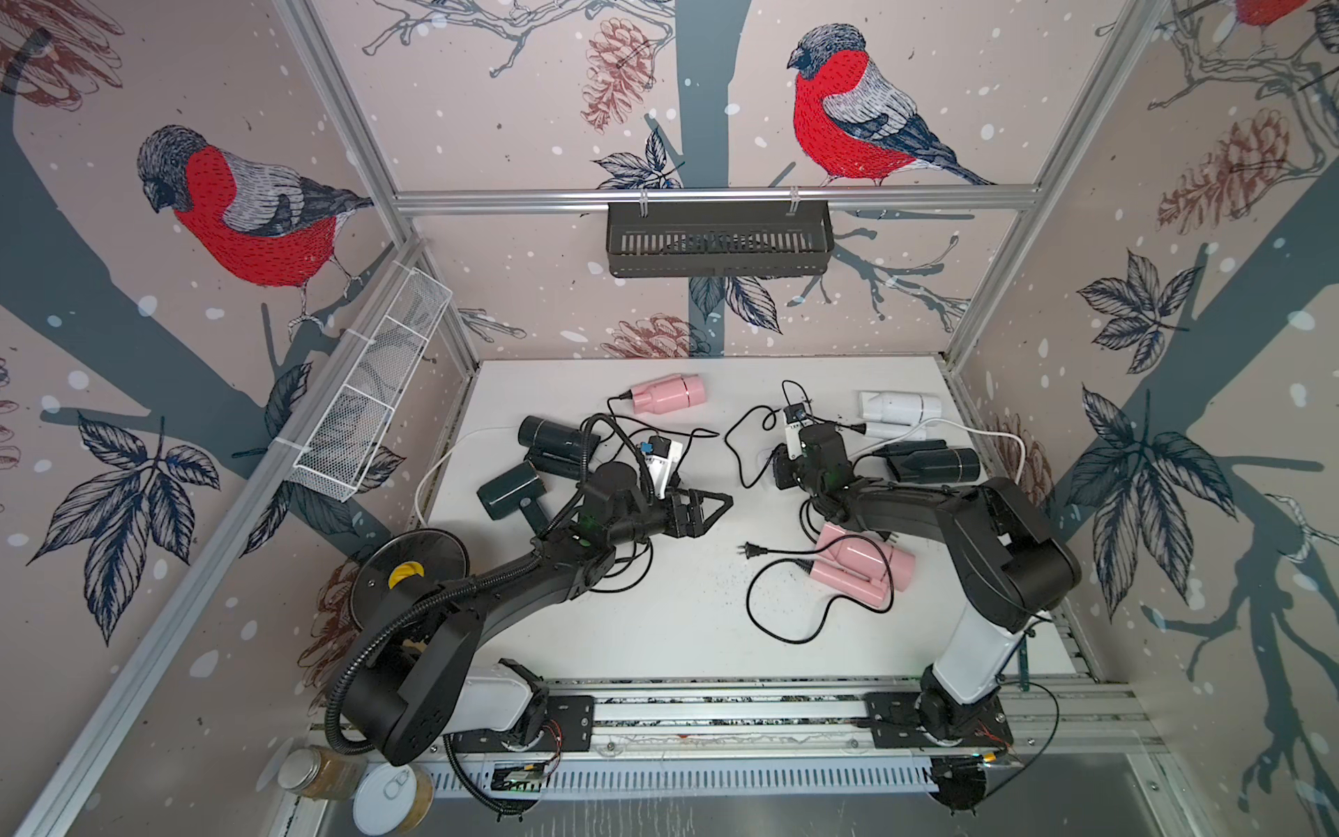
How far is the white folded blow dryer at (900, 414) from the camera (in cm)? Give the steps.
True size: about 16.7 cm
Endpoints: (858, 414), (941, 414)
Apparent size = 941 - 858 = 83 px
Focal length: about 510 px
Depth = focal length * true size / apparent size = 510 * 16.7 / 83 = 102.6 cm
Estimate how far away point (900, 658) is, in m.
0.81
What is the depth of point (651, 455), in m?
0.75
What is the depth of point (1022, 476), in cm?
100.1
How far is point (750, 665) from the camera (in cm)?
80.6
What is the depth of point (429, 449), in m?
1.12
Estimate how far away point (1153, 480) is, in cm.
70.3
